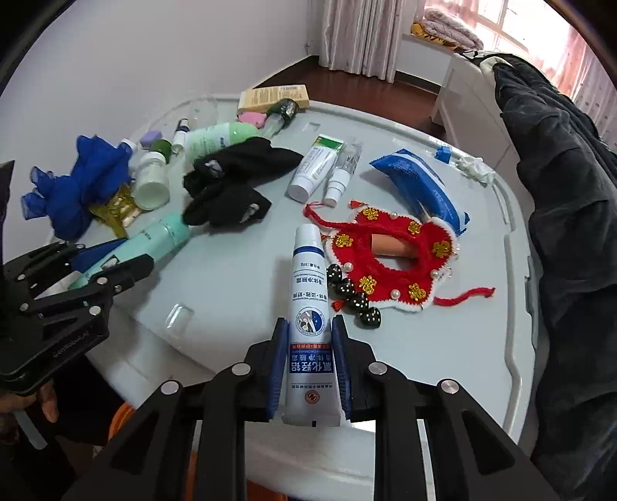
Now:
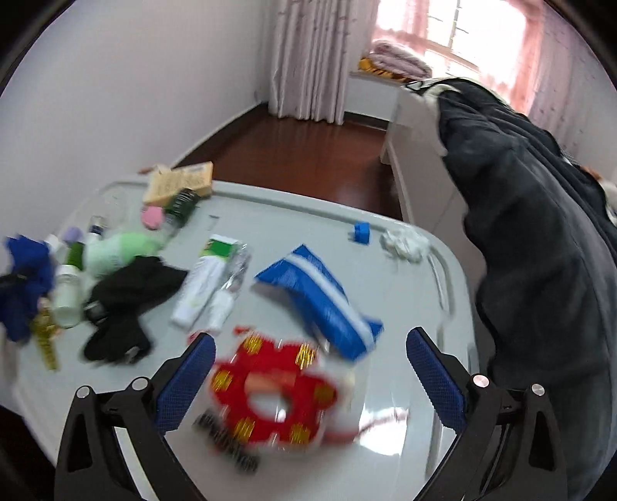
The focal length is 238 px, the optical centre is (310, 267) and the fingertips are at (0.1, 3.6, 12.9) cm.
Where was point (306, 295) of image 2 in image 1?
[418, 177]
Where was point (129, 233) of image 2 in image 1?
[235, 123]
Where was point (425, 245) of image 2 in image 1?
[491, 174]
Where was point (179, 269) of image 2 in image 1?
[295, 152]
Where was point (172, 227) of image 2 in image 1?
[278, 125]
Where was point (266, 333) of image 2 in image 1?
[379, 209]
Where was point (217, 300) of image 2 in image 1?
[336, 177]
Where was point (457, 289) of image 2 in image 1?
[515, 213]
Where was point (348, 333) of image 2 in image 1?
[451, 212]
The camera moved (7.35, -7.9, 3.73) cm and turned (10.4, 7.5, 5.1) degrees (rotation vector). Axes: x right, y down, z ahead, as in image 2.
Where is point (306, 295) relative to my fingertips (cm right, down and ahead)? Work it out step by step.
In image 1: (418, 177)
Lens distortion: too large to triangulate
Estimated depth: about 19.0 cm
Right of the camera = (x - centre x) * depth / focal length = (306 - 310) * 19.0 / 238 = -0.3 cm
Down from the camera = (y - centre y) * depth / focal length = (295 - 267) * 19.0 / 238 = 2.2 cm
From the fingertips = (right, down, depth) - fingertips = (-0.3, 2.2, 19.0) - (0.1, 3.6, 12.9) = (-0.4, -1.4, 6.1) cm
Between the fingers? no
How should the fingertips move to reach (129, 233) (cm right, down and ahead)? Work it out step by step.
In image 1: (235, 123)
Lens distortion: too large to triangulate
Estimated depth: about 20.5 cm
Right of the camera: about -20.1 cm
Down from the camera: about -3.8 cm
From the fingertips = (right, down, depth) - fingertips = (-20.1, -3.8, 20.5) - (0.1, 3.6, 12.9) = (-20.2, -7.4, 7.6) cm
Between the fingers? no
